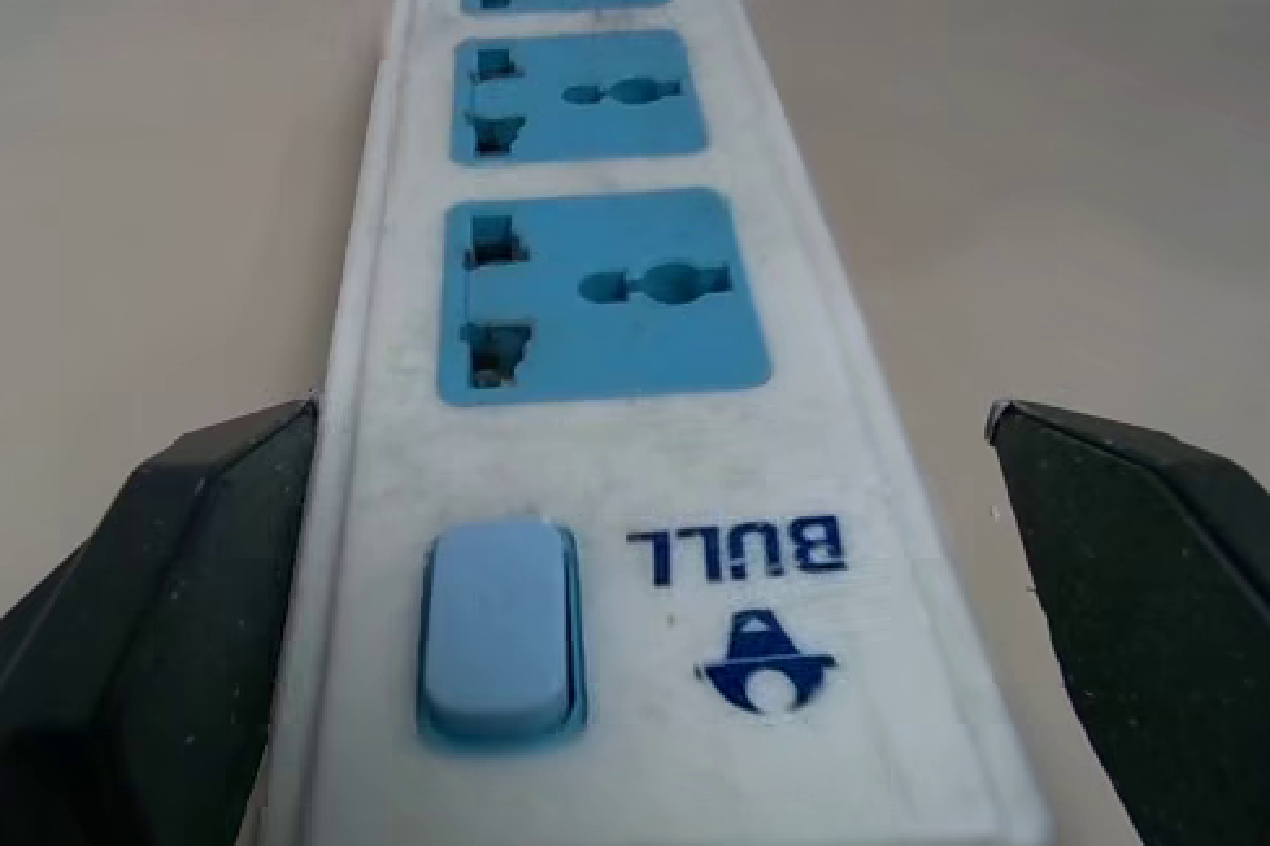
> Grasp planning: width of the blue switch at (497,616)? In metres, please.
0.012
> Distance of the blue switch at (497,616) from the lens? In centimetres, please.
7.9
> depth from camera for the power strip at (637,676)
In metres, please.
0.079
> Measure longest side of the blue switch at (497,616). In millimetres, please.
18
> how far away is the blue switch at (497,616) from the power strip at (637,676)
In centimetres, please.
1.2
